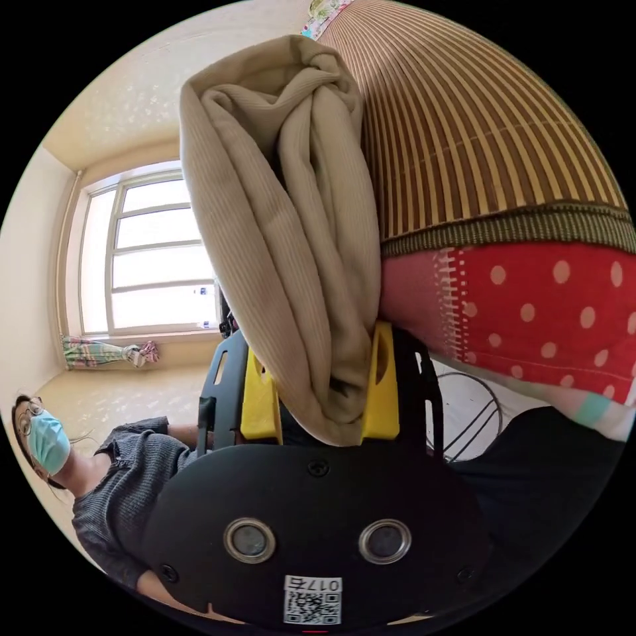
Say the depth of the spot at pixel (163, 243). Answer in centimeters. The camera is 139.7 centimeters from the spot at pixel (163, 243).
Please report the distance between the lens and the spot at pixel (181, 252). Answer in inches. Its depth is about 59.6 inches.
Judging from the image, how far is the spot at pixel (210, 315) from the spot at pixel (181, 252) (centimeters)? Looks like 73.3 centimeters.
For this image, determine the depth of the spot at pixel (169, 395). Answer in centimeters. It's roughly 108.3 centimeters from the lens.
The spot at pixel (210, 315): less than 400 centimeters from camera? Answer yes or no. Yes
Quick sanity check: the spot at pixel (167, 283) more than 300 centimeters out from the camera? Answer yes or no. No
